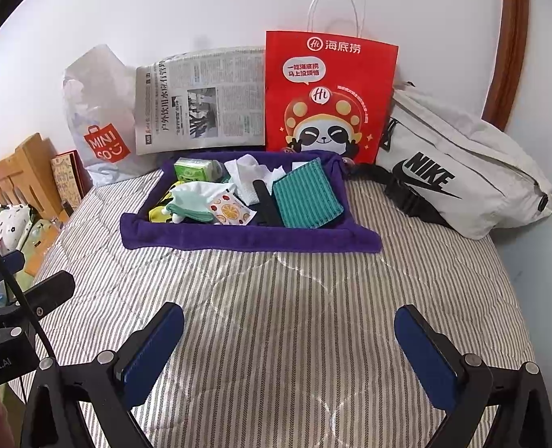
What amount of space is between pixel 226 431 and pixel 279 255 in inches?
9.40

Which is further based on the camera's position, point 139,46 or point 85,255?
point 139,46

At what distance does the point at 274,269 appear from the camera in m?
0.33

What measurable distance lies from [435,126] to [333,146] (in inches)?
8.01

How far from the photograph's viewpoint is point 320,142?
1.503ft

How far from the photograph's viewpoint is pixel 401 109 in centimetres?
37.9

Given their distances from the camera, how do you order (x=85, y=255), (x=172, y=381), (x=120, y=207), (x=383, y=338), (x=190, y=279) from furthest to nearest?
1. (x=120, y=207)
2. (x=85, y=255)
3. (x=190, y=279)
4. (x=383, y=338)
5. (x=172, y=381)

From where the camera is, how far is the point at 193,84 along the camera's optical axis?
0.40 m

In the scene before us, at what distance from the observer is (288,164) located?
474 millimetres

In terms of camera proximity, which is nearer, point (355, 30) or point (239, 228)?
point (239, 228)

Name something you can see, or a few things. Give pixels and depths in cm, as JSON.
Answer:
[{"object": "fruit-print sachet", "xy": [228, 211], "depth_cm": 36.9}, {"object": "purple cloth tray", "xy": [244, 242], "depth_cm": 34.2}, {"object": "pale green cloth", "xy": [191, 202], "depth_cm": 35.1}, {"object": "black strip", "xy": [264, 202], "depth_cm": 39.6}, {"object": "teal striped cloth", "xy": [307, 200], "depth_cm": 35.8}, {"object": "green packet", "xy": [191, 169], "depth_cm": 41.7}]

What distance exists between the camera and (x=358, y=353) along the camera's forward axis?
0.24m

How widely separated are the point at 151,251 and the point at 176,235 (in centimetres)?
5.8

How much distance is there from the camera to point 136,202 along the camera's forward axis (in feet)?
1.44

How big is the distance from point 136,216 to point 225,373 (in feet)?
0.86

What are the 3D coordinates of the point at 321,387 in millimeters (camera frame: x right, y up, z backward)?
(45, -171, -215)

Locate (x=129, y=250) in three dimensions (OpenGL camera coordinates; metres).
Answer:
(-0.241, -0.042, -0.355)

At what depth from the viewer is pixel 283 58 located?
36.0 cm
